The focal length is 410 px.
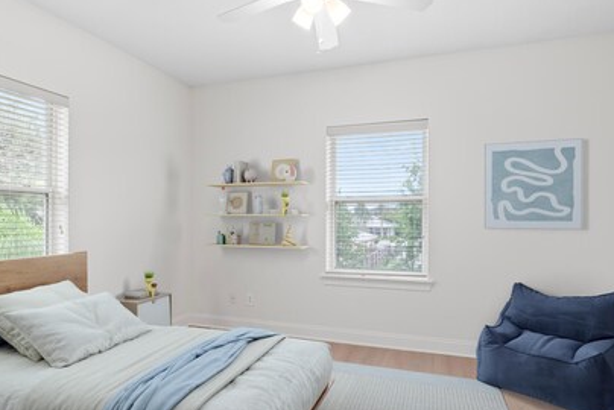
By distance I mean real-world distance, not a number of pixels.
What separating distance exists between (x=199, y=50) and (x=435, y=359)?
344 centimetres

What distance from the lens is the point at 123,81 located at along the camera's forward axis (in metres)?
3.70

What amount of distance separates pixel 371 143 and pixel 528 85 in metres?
1.42

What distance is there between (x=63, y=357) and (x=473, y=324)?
3132 millimetres

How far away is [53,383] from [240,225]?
2714 mm

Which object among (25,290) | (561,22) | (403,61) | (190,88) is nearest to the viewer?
(25,290)

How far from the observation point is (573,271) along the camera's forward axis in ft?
10.9

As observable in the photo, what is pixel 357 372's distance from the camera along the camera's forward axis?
3.17 metres

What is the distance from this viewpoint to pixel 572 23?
314 centimetres

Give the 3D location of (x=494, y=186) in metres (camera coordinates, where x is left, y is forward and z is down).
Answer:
(-1.64, 3.53, -0.16)

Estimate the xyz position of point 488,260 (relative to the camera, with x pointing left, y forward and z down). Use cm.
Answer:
(-161, 355, 50)

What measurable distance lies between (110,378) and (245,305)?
2527mm

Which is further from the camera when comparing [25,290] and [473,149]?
[473,149]

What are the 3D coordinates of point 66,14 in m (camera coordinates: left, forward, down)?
(1.77, 3.06, -1.40)

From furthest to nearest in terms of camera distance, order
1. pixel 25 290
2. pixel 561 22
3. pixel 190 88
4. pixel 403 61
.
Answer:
pixel 190 88
pixel 403 61
pixel 561 22
pixel 25 290

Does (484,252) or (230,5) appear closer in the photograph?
(230,5)

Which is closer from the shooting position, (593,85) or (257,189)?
(593,85)

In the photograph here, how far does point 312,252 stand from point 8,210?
99.2 inches

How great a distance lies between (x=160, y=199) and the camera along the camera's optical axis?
4.14 metres

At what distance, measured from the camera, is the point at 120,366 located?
2.01 m

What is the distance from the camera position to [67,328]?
2220mm

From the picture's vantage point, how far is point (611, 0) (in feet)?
9.21

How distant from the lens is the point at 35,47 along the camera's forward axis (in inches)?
115
